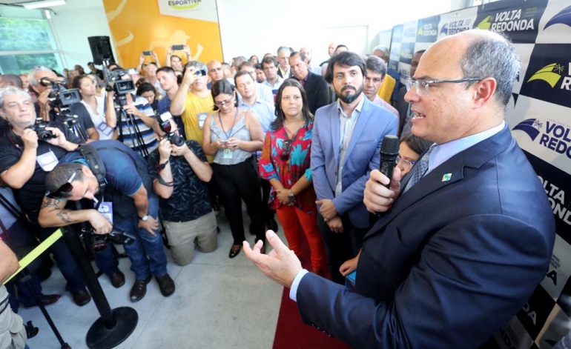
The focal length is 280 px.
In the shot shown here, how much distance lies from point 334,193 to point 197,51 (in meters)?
8.74

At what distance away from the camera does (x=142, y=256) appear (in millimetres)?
2484

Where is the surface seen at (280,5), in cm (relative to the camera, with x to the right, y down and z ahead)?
(-15, -511, 843)

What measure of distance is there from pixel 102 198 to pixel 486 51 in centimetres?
229

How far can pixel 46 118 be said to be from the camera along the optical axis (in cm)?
321

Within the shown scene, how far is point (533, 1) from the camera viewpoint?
1406mm

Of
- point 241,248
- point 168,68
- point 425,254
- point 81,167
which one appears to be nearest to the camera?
point 425,254

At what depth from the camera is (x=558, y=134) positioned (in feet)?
3.77

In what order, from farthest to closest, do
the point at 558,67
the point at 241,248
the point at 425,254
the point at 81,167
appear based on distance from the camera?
the point at 241,248 → the point at 81,167 → the point at 558,67 → the point at 425,254

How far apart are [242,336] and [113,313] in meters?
1.09

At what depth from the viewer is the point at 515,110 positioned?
145 centimetres

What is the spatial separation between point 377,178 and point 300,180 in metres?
1.18

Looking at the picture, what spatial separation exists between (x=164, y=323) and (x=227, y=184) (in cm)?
126

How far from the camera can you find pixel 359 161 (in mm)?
1849

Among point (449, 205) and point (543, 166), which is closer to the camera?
point (449, 205)

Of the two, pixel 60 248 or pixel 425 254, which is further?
pixel 60 248

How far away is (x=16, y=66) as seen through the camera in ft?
35.3

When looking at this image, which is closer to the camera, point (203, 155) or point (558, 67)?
point (558, 67)

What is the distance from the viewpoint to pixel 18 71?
10.9 meters

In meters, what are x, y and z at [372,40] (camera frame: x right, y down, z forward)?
(2.75, -4.23, 8.80)

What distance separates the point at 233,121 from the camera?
2627mm

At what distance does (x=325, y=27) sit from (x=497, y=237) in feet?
31.1

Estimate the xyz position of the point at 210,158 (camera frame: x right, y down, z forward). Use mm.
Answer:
(-804, -176, 3008)
